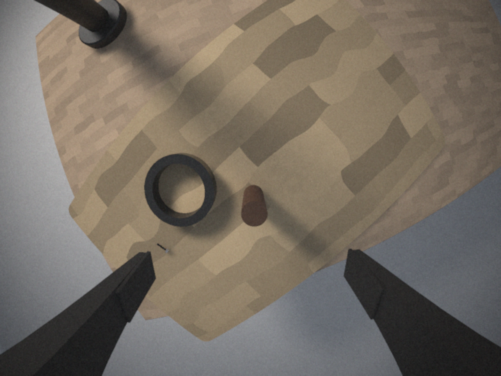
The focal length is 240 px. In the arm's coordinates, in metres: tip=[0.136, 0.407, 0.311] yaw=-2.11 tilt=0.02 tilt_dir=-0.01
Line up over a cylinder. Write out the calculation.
Cylinder: pixel (254, 207)
Spot straight below the gripper: (250, 182)
Offset right in the image ≈ 0.004 m
Offset up in the image ≈ -0.010 m
Image right, in the arm's axes = (cos(yaw), sin(yaw)) = (cos(-2.11), sin(-2.11)) = (-0.513, -0.858)
Image up, in the arm's axes = (-sin(yaw), cos(yaw)) = (0.858, -0.513)
Move = offset right · image right + offset up · image up = 0.004 · (-0.513, -0.858) + (-0.010) · (0.858, -0.513) = (-0.011, 0.002) m
Goal = tip + move = (0.136, 0.407) + (-0.011, 0.002) = (0.125, 0.409) m
Length of the move = √((-0.011)² + 0.002²) = 0.011 m
Lined up before the move (within 0.02 m)? 0.011 < 0.02, so yes
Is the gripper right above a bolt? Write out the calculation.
Bolt: pixel (164, 248)
Spot straight below the gripper: (250, 182)
Offset right in the image ≈ -0.137 m
Offset up in the image ≈ -0.104 m
Image right, in the arm's axes = (cos(yaw), sin(yaw)) = (cos(-2.11), sin(-2.11)) = (-0.513, -0.858)
Image up, in the arm's axes = (-sin(yaw), cos(yaw)) = (0.858, -0.513)
Move = offset right · image right + offset up · image up = -0.137 · (-0.513, -0.858) + (-0.104) · (0.858, -0.513) = (-0.019, 0.171) m
Goal = tip + move = (0.136, 0.407) + (-0.019, 0.171) = (0.117, 0.578) m
Length of the move = √((-0.019)² + 0.171²) = 0.172 m
Lined up (within 0.02 m)? 0.172 ≥ 0.02, so no
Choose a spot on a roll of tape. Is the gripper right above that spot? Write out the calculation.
Roll of tape: pixel (158, 200)
Spot straight below the gripper: (250, 182)
Offset right in the image ≈ -0.133 m
Offset up in the image ≈ -0.024 m
Image right, in the arm's axes = (cos(yaw), sin(yaw)) = (cos(-2.11), sin(-2.11)) = (-0.513, -0.858)
Image up, in the arm's axes = (-sin(yaw), cos(yaw)) = (0.858, -0.513)
Move = offset right · image right + offset up · image up = -0.133 · (-0.513, -0.858) + (-0.024) · (0.858, -0.513) = (0.048, 0.126) m
Goal = tip + move = (0.136, 0.407) + (0.048, 0.126) = (0.184, 0.533) m
Length of the move = √(0.048² + 0.126²) = 0.135 m
Lined up (within 0.02 m)? 0.135 ≥ 0.02, so no
